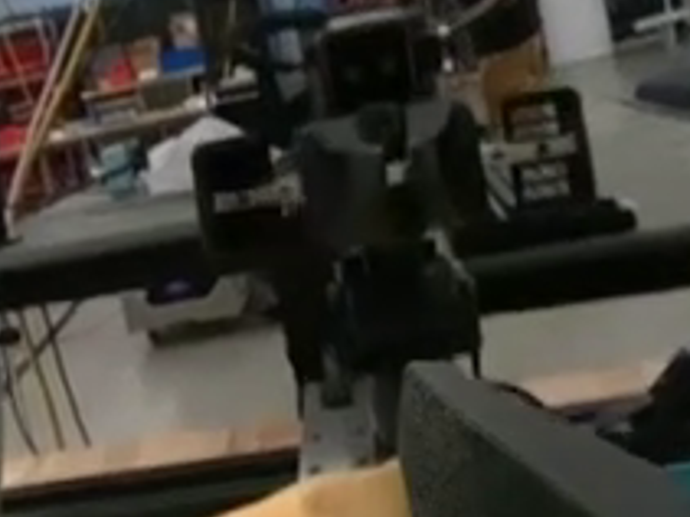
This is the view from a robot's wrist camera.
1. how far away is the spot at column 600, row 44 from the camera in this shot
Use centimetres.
508.1 centimetres
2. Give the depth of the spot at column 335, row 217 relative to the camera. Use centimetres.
49.9 centimetres
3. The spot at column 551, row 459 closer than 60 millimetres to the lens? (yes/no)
no
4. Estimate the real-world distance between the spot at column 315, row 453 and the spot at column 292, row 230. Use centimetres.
24.7 centimetres
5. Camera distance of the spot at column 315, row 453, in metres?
0.737 metres
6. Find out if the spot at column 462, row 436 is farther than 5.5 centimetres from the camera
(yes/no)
yes
